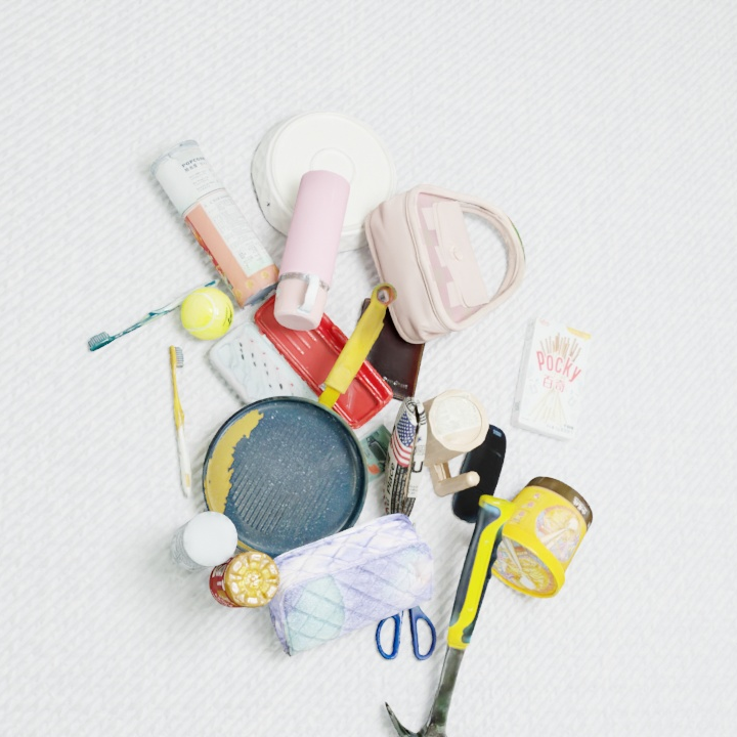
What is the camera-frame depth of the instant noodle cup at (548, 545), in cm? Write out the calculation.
Edges: (562, 481), (513, 589)
Physical size across the view: about 14.9 cm
Size in the image = sqrt((562 - 513)^2 + (589 - 481)^2) = 119 px
Focal length: about 940 px
Distance from the camera = focal length * physical size / size in the image = 940 * 14.9 / 119 = 117.7 cm
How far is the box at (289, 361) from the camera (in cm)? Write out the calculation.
Edges: (254, 308), (360, 428)
Physical size across the view: about 20.1 cm
Size in the image = sqrt((360 - 254)^2 + (428 - 308)^2) = 160 px
Distance from the camera = focal length * physical size / size in the image = 940 * 20.1 / 160 = 118.1 cm
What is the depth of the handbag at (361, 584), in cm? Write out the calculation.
Edges: (270, 613), (429, 548)
Physical size across the view: about 20.1 cm
Size in the image = sqrt((429 - 270)^2 + (613 - 548)^2) = 172 px
Distance from the camera = focal length * physical size / size in the image = 940 * 20.1 / 172 = 109.8 cm
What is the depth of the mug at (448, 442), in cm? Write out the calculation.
Edges: (456, 390), (456, 492)
Physical size across the view: about 12.9 cm
Size in the image = 492 - 390 = 102 px
Distance from the camera = focal length * physical size / size in the image = 940 * 12.9 / 102 = 118.9 cm
